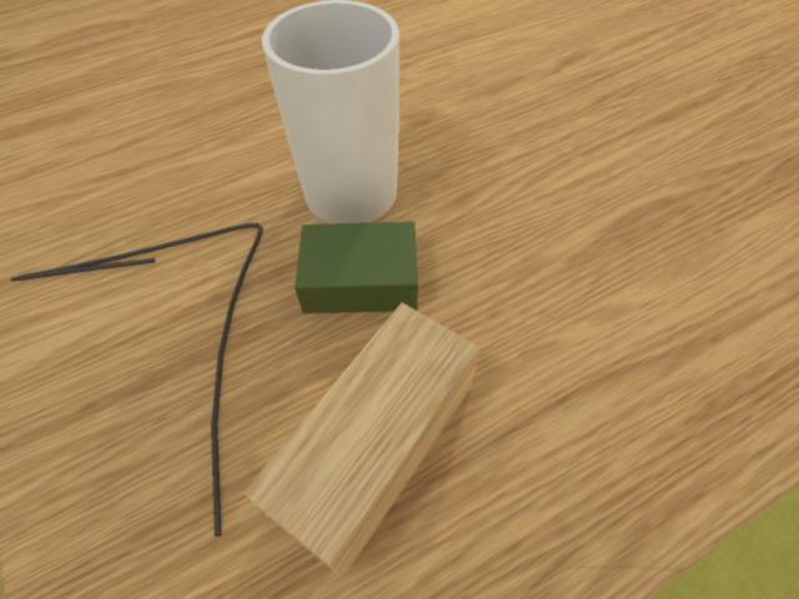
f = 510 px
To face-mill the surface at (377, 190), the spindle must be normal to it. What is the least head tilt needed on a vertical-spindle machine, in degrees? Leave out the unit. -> 87
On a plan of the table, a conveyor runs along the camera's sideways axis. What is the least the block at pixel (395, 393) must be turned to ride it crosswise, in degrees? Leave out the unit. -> 36
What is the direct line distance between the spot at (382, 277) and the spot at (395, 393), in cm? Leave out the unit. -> 7.6
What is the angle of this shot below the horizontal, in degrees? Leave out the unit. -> 56
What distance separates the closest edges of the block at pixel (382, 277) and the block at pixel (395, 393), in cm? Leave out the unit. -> 2.2
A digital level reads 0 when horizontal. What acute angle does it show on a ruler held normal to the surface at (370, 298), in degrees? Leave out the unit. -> 0
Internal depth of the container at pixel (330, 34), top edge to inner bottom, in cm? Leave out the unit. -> 10.4
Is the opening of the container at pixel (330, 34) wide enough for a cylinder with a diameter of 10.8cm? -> Nope.
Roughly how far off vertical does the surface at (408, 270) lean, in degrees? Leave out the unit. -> 90
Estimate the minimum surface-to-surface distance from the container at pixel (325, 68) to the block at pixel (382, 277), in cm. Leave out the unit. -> 2.0
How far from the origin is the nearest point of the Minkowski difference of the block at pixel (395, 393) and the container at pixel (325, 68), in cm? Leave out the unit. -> 9.1
